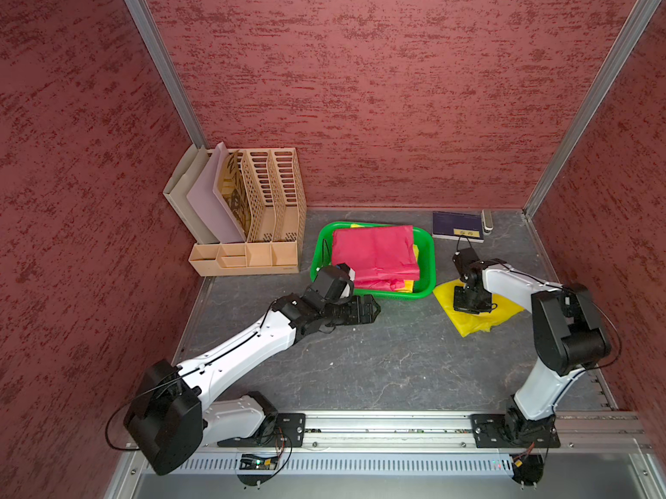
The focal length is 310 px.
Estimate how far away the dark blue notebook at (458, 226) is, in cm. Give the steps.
Opposite edges: (433, 224), (483, 228)
Physical size ~ 18.3 cm
Size in pixels = sqrt((483 - 433)**2 + (228 - 224)**2) = 50 px
Distance from the camera = focal length * physical size / size in pixels = 310 * 18.3 / 50 = 113.5 cm
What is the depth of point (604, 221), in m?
0.890
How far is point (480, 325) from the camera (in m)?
0.915
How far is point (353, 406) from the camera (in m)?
0.789
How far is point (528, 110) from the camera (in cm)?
95.1
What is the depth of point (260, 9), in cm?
75.2
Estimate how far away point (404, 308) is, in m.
0.971
